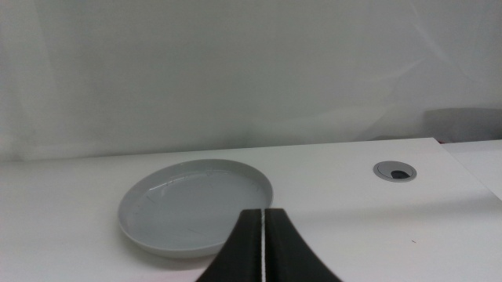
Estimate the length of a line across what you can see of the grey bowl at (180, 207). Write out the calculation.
Actual size ≈ 18.2 cm
Opposite edges: (119, 221), (272, 195)
Size in pixels = √((272 − 119)² + (221 − 195)²) = 155 px
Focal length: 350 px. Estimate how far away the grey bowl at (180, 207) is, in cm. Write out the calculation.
Depth = focal length × actual size / size in pixels = 350 × 18.2 / 155 = 41.1 cm
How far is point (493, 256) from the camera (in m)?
0.353
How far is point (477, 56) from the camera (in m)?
0.603
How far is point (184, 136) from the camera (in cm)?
60.1
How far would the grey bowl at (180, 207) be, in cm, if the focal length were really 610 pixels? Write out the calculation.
Depth = focal length × actual size / size in pixels = 610 × 18.2 / 155 = 71.6 cm
